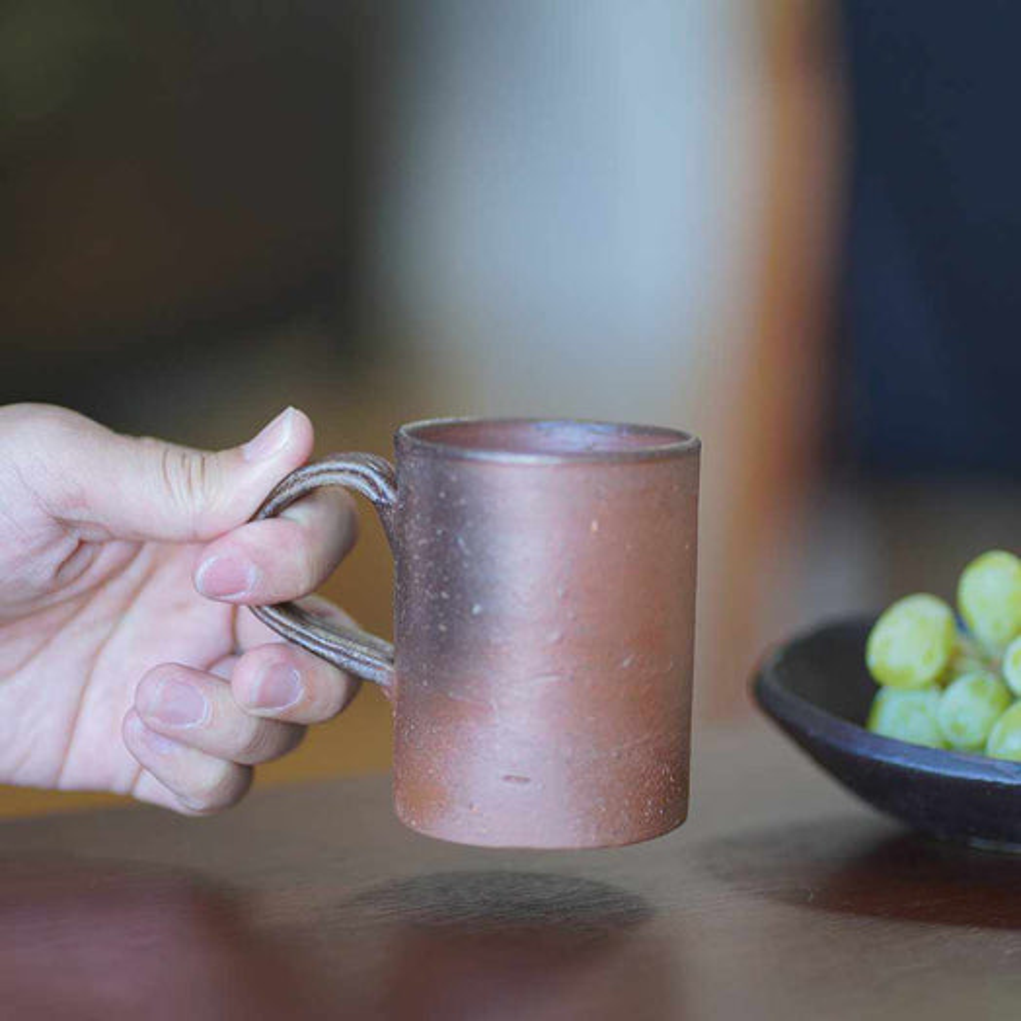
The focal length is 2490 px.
The mug rim at pixel <501, 454> and the ceramic mug at pixel <527, 626>: distance (centimeters)? Tell me briefly.

About 4.1 centimetres apart.

Report the depth value at the ceramic mug at pixel <527, 626>. I need it in centimeters. Tell me briefly.

It's about 58.1 centimetres away.

Determine whether the mug rim at pixel <501, 454> is positioned at a distance of less than 30 centimetres from the camera. Reply YES or NO.

NO.

Farther one, the spot at <575, 560> or the green grape at pixel <910, 642>? Tell me briefly.

It's the green grape at pixel <910, 642>.

How far into the scene is the mug handle at pixel <308, 624>, counting from the camera (centimeters)? Tell me briefly.

Looks like 63.9 centimetres.

Estimate how far from the lens the spot at <764, 873> is. I need it in centimeters. Tell me briefly.

The camera is 66.2 centimetres from the spot at <764, 873>.

does the spot at <49, 760> exceed 100 centimetres in distance from the camera
Reply YES or NO.

NO.

Is the spot at <149, 521> less than 140 centimetres from the camera? Reply YES or NO.

YES.

